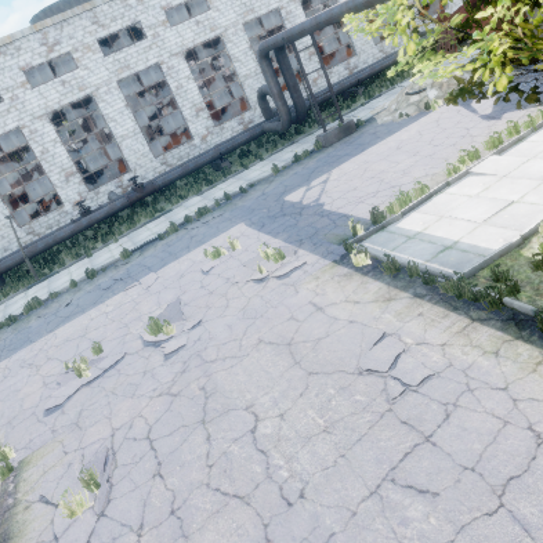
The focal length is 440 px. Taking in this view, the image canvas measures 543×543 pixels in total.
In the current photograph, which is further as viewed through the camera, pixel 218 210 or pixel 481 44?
pixel 218 210

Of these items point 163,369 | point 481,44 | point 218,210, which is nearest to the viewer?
point 481,44

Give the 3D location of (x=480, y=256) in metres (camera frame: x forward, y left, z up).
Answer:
(9.18, -3.90, 0.38)

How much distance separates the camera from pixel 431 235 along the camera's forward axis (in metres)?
10.4

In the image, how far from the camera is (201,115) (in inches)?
1055

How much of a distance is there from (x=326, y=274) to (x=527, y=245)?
3850mm

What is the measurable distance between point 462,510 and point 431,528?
1.26ft

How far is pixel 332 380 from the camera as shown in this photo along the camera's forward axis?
776 cm

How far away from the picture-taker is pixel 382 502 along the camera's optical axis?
230 inches

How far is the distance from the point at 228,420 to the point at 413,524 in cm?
320

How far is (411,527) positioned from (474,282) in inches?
178

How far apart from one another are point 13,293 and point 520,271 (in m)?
19.1

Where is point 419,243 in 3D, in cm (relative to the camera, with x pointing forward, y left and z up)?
(1033, -317, 70)

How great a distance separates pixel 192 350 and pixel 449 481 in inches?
222

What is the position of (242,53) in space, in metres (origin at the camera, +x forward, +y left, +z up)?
(26.95, 1.87, 14.14)

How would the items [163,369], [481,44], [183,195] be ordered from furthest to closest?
1. [183,195]
2. [163,369]
3. [481,44]

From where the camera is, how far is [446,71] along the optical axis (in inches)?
279

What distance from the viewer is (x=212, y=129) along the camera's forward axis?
2738 centimetres

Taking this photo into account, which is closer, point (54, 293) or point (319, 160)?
point (54, 293)

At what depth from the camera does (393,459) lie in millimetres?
6264

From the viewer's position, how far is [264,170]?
67.9 ft

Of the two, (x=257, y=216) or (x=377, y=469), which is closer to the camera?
(x=377, y=469)

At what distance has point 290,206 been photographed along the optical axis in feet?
50.2
